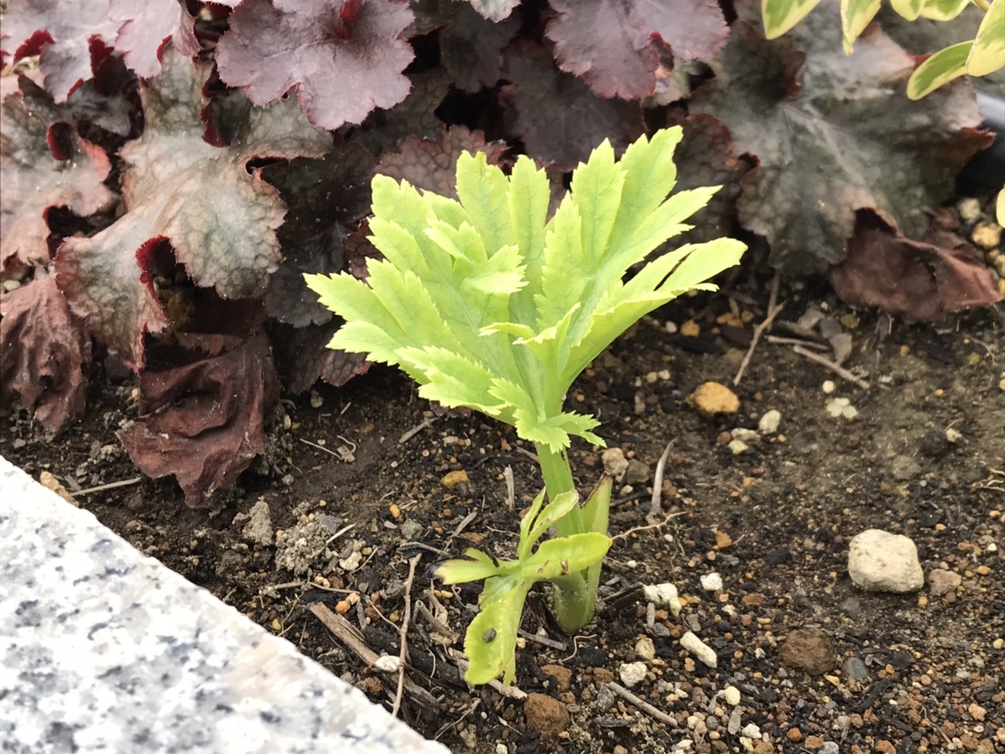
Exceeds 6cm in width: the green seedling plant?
Yep.
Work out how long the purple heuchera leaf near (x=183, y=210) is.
The length of the purple heuchera leaf near (x=183, y=210) is about 9.1cm.
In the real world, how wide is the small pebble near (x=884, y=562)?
From the image, the width of the small pebble near (x=884, y=562) is estimated at 1.8cm.
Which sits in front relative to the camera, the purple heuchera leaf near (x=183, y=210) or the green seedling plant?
From the camera's viewpoint, the closer of the purple heuchera leaf near (x=183, y=210) and the green seedling plant is the green seedling plant.
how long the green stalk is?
The estimate for the length of the green stalk is 5.0cm.
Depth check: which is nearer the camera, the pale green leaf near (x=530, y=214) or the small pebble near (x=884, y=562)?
Measured from the camera, the closer of the pale green leaf near (x=530, y=214) and the small pebble near (x=884, y=562) is the pale green leaf.
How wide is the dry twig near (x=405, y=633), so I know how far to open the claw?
To fit around the dry twig near (x=405, y=633), the fingers should spread 0.2cm.
